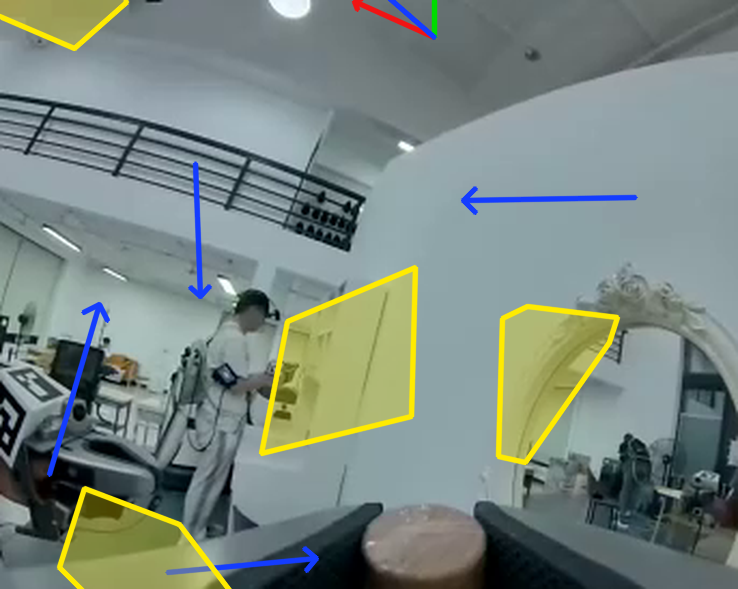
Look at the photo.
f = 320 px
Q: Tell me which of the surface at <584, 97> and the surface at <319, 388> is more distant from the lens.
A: I'd go with the surface at <319, 388>.
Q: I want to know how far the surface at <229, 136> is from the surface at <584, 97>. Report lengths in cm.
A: Around 459.3cm.
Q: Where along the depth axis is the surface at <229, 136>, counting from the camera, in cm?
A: Somewhere near 431.3cm.
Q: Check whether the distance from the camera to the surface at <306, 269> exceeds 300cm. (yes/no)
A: yes
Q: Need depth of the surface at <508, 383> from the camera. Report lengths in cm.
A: Approximately 71.0cm.
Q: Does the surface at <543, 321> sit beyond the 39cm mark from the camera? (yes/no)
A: yes
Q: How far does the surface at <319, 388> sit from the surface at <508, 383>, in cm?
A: Close to 130.9cm.
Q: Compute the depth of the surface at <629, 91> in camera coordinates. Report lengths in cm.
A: That's 63.1cm.
